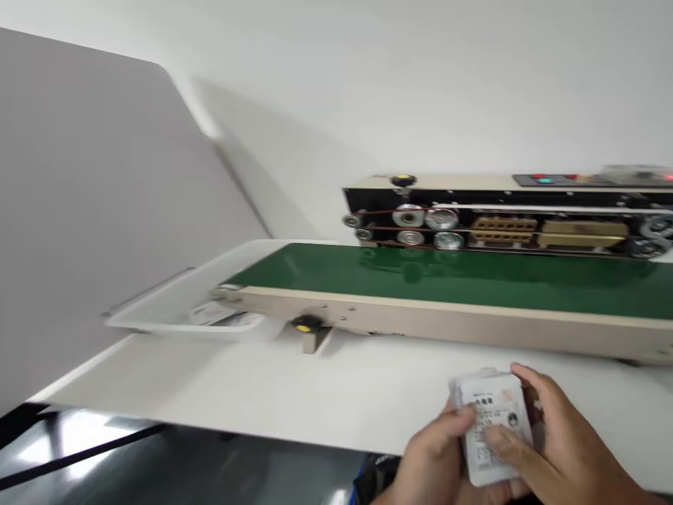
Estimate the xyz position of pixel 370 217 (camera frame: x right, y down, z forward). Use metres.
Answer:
(0.060, -0.085, 0.421)

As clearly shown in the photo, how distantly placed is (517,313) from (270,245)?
0.542 meters

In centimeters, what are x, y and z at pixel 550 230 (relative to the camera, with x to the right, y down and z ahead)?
(29.8, -4.4, 23.8)

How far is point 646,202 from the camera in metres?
0.173

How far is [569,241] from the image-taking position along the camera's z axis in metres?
0.232

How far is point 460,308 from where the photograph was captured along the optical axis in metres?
0.219

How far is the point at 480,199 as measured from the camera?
0.298 meters

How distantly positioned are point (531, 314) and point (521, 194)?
9.17 inches

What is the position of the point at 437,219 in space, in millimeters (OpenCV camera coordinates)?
(145, -67, 311)

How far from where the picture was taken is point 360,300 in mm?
275

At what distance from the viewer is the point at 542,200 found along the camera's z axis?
0.251m

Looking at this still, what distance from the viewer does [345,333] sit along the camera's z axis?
1.280 ft

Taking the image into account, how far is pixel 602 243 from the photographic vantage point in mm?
210

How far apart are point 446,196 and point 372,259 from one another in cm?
20.2

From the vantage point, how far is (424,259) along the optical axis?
1.266 ft
